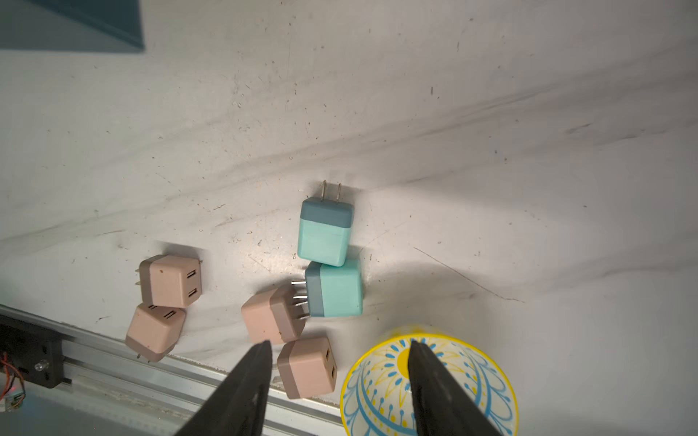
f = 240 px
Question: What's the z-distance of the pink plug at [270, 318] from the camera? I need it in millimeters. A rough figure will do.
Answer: Approx. 212 millimetres.

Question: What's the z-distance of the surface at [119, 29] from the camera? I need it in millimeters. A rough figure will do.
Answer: Approx. 217 millimetres.

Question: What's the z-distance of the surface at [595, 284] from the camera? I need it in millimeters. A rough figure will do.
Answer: Approx. 195 millimetres.

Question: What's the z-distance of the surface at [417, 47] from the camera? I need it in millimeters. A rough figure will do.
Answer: Approx. 186 millimetres.

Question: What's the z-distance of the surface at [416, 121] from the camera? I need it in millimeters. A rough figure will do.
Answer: Approx. 195 millimetres.

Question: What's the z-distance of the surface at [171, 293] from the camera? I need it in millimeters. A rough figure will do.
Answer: Approx. 227 millimetres.

